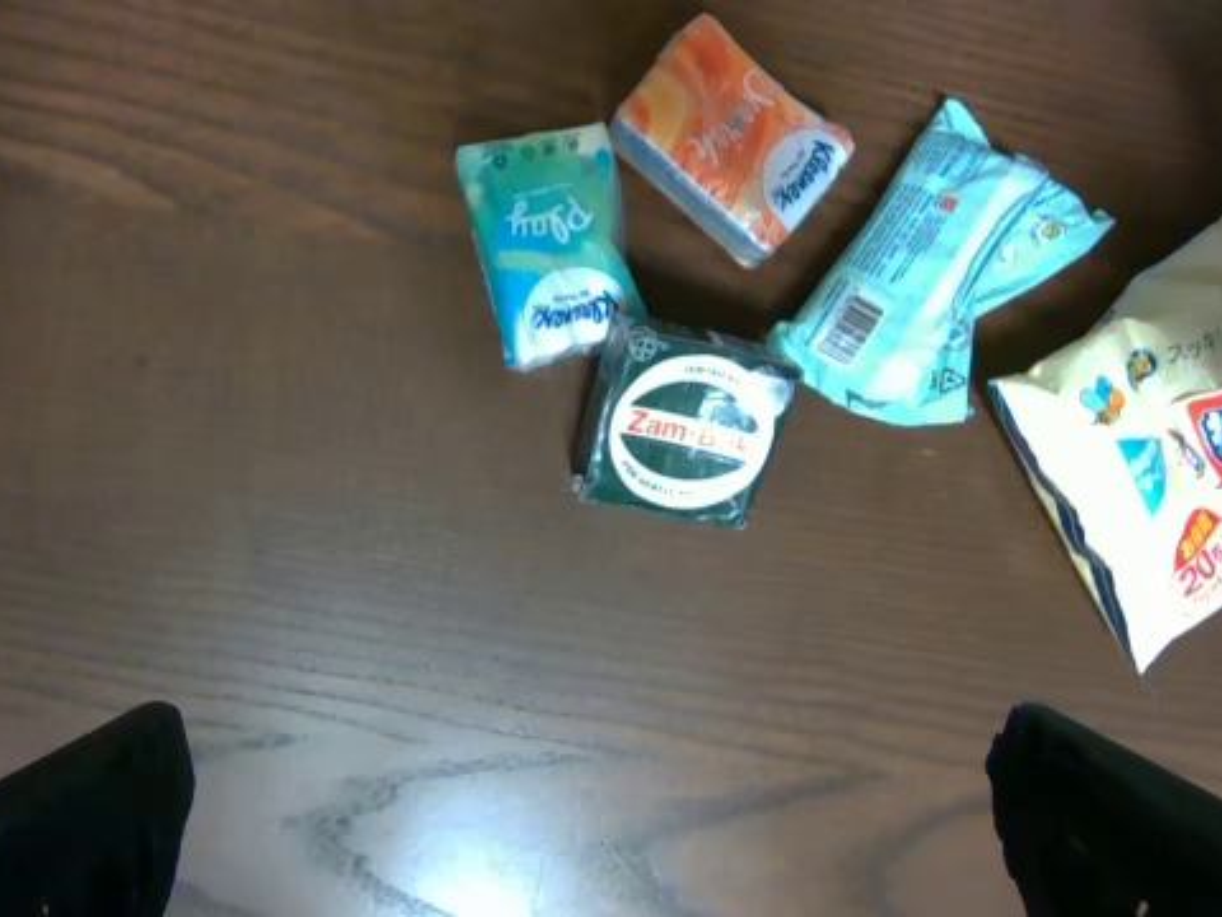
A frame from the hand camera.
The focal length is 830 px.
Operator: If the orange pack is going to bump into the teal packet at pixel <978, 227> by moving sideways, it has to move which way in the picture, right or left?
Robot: right
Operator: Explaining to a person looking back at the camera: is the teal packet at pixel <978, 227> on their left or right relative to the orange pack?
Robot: left
